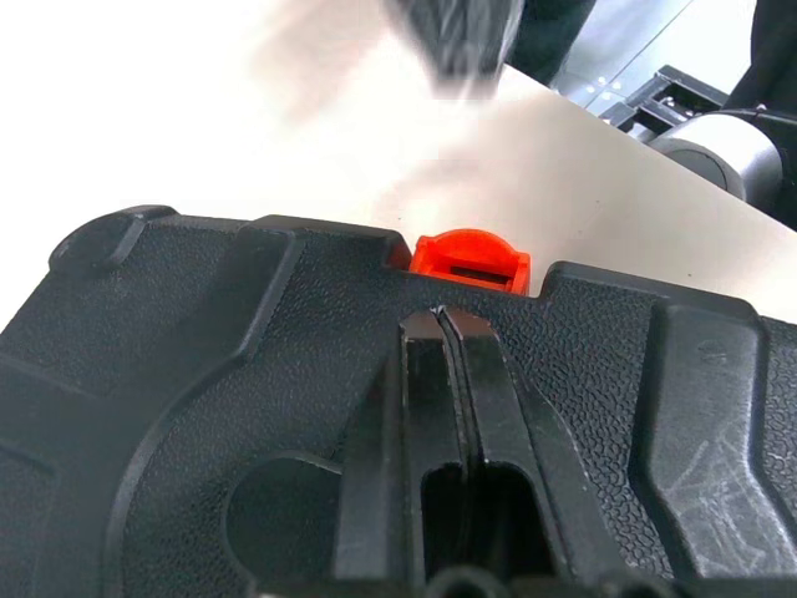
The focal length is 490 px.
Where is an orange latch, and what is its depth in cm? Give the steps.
Location: (477, 258)
Edges: (417, 245), (529, 269)
Size in the image = √((529 − 417)² + (269 − 245)²) = 115 px
Actual size ≈ 3.0 cm
Depth = focal length × actual size ÷ size in the image = 490 × 3.0 ÷ 115 = 12.8 cm
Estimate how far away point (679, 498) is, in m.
0.082
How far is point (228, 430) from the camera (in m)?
0.102
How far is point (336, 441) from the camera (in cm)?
9.6
